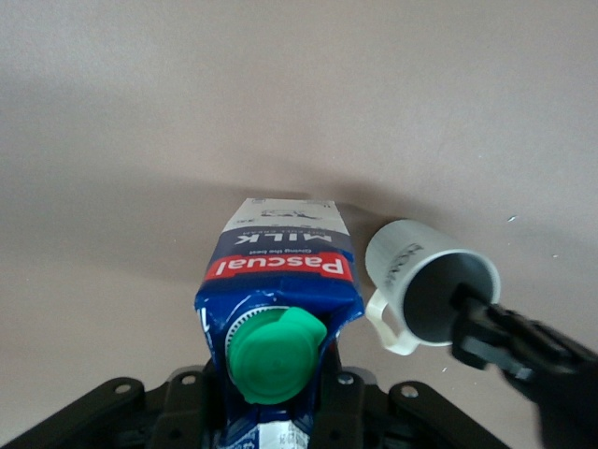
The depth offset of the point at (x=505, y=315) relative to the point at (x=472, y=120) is -9.0 cm.
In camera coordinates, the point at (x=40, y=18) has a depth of 27.4 cm.
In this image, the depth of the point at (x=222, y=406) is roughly 12.5 cm.
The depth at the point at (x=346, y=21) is 29.6 cm.
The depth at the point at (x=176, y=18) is 28.3 cm.
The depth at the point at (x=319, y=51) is 30.0 cm.
